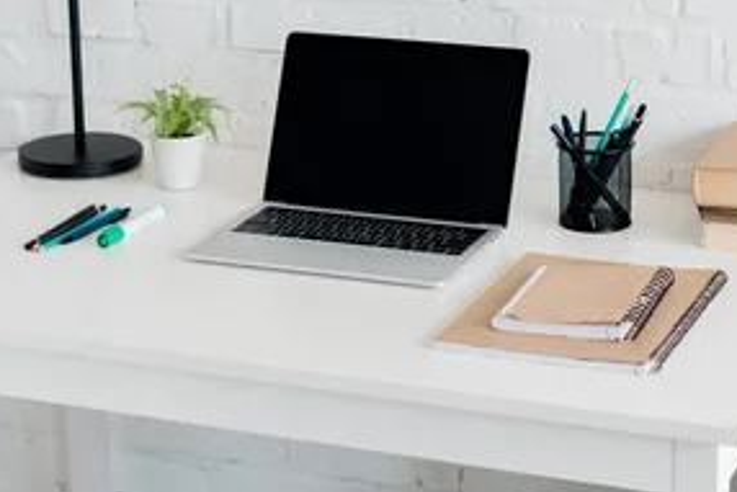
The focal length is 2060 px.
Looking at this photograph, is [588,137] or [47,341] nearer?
[47,341]

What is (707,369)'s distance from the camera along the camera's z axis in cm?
183

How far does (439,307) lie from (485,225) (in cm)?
24

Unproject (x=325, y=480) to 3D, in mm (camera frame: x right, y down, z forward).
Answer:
(-56, 309, 2728)

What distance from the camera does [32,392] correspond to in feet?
6.62

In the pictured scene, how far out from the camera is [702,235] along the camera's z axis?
2198mm

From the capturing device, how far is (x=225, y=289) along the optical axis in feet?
6.77

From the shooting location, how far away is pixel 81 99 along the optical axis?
2437 millimetres

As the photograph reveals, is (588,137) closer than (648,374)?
No

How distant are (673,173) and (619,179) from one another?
7.7 inches

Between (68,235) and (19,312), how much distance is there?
21 cm

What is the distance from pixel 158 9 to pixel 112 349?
77cm

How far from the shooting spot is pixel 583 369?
6.06 feet

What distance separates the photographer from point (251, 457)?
2.77m

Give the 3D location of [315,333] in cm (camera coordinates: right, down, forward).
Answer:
(-5, 8, 194)

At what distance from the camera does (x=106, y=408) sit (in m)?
2.01

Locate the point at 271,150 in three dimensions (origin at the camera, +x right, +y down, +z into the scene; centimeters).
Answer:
(-11, -11, 232)

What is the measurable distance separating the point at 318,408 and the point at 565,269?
0.33 m

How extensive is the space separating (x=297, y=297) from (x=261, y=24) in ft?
1.98

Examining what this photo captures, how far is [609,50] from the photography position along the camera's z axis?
93.7 inches

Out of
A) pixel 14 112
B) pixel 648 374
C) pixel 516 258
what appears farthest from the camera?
pixel 14 112

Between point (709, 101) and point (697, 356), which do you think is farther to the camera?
point (709, 101)

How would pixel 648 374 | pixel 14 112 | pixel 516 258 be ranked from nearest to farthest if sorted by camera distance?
pixel 648 374
pixel 516 258
pixel 14 112
